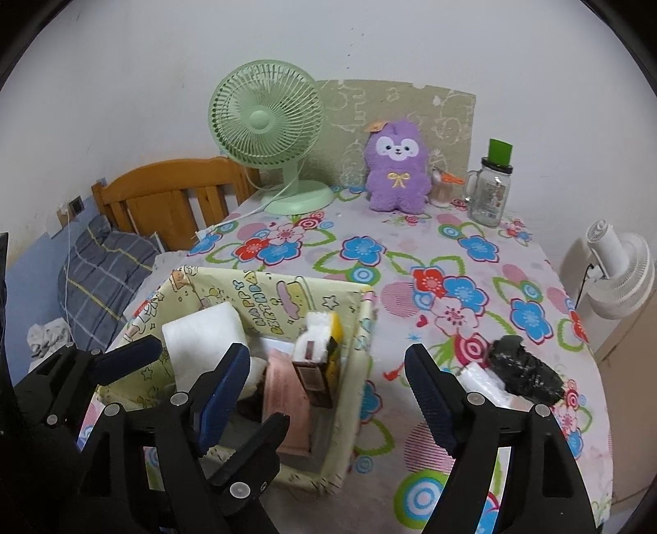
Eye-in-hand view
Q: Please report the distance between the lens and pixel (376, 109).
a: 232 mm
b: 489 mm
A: b
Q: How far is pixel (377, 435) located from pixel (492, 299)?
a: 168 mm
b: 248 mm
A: b
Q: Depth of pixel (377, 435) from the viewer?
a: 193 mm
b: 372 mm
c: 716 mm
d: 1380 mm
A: a
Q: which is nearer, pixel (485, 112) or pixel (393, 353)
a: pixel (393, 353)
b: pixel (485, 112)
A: a
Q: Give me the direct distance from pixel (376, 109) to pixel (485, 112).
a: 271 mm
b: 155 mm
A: a
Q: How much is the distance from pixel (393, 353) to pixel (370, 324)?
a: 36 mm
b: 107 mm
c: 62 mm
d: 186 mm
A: b
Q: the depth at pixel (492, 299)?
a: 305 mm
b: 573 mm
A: a
